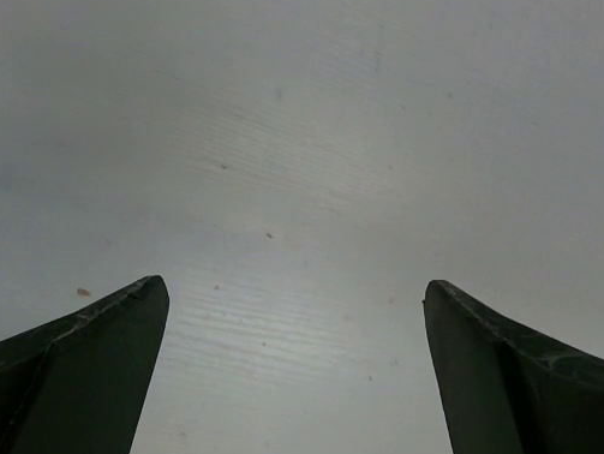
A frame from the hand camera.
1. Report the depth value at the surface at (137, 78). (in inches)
About 9.8 in
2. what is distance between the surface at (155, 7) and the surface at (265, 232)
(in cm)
About 13.3 cm
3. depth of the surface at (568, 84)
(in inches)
About 13.0 in
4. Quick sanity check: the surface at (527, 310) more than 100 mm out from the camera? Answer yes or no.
Yes
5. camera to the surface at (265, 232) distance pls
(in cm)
About 28.0 cm
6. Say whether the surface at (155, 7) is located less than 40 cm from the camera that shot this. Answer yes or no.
Yes
